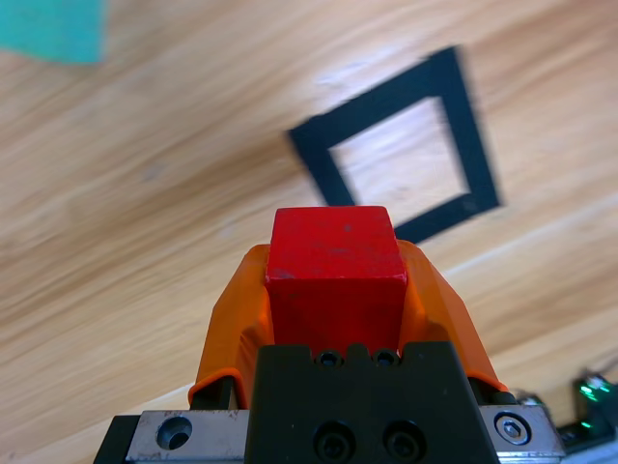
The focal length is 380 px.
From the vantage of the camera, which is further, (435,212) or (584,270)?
(584,270)

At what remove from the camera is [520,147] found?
0.728ft

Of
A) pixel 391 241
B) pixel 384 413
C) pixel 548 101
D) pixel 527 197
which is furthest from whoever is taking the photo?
pixel 527 197

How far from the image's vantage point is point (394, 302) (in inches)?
4.39

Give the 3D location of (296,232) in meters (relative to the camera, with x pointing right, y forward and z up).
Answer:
(-0.004, 0.123, 0.001)

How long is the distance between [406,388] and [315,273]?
4.5cm

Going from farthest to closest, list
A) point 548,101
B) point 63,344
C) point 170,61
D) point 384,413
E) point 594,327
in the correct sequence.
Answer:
point 594,327 > point 63,344 > point 548,101 > point 170,61 > point 384,413

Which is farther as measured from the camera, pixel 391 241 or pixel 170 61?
pixel 170 61

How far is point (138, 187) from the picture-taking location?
21.7 cm

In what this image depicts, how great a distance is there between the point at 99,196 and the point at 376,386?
0.672 ft

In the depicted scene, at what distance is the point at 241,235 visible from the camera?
0.23m

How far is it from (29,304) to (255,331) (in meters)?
0.23

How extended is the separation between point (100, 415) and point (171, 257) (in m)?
0.15

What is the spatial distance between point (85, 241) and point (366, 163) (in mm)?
175

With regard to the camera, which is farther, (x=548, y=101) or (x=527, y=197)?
(x=527, y=197)

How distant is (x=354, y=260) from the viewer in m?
0.11

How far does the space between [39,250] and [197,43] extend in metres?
0.16

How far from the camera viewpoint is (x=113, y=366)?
0.27m

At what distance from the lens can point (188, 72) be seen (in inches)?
7.63

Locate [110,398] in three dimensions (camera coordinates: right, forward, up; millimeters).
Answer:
(-149, 283, -123)

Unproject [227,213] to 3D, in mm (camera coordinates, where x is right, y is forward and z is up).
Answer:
(-48, 227, 13)

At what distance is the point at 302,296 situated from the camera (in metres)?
0.11

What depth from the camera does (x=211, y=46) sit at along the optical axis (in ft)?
0.62
